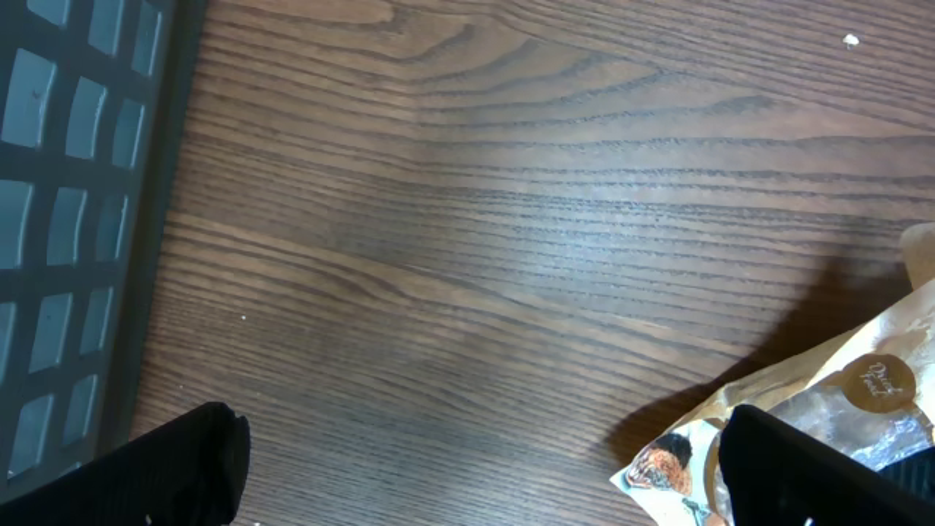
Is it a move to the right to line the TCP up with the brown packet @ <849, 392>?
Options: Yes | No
Yes
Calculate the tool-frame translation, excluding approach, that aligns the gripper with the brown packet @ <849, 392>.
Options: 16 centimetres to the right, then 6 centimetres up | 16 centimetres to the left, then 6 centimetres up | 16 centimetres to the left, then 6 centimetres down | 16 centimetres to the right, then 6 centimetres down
16 centimetres to the right, then 6 centimetres down
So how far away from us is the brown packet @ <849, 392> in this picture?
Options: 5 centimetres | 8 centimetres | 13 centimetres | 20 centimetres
20 centimetres
